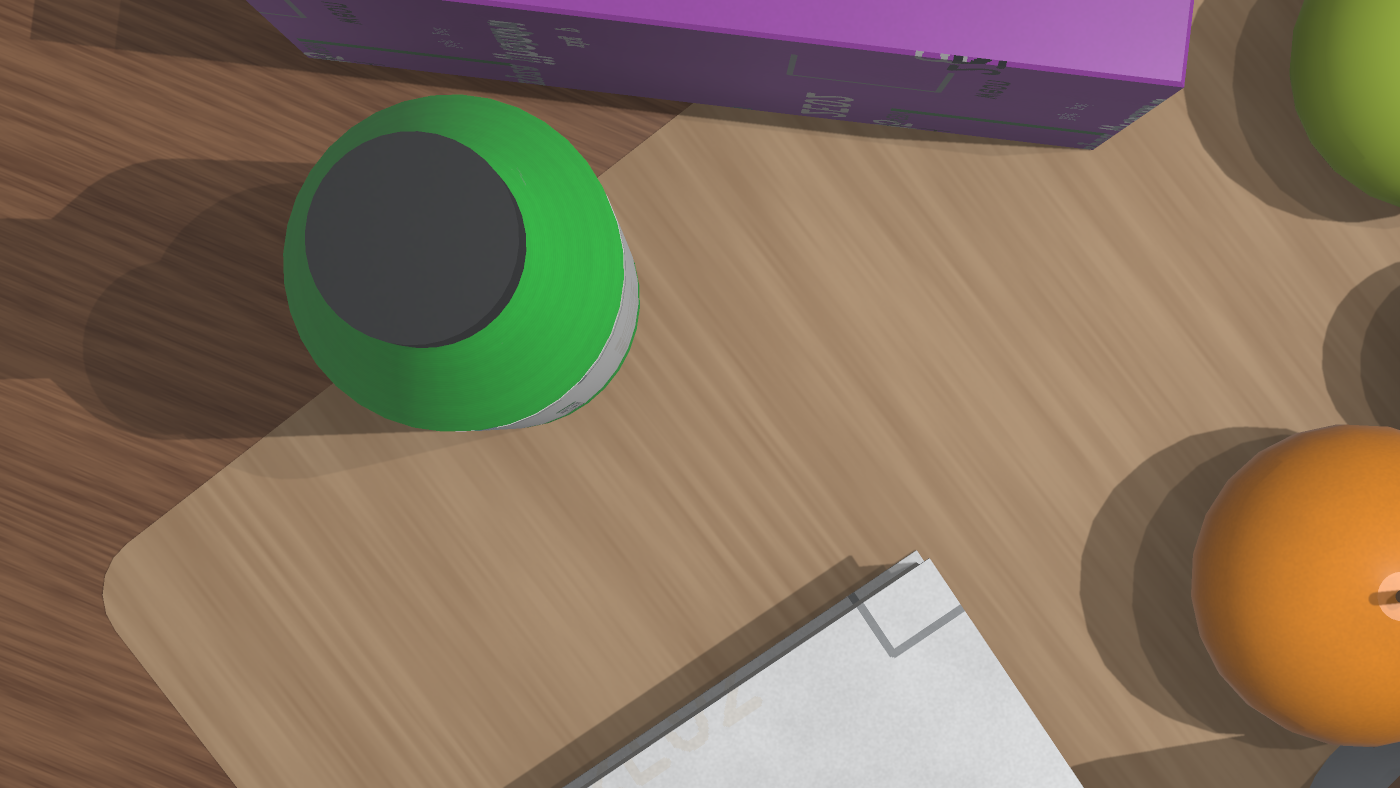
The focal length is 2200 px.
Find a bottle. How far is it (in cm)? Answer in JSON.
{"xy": [460, 268], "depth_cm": 30.7}
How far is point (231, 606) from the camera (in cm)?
46.8
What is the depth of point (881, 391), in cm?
46.9
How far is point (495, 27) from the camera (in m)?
0.402
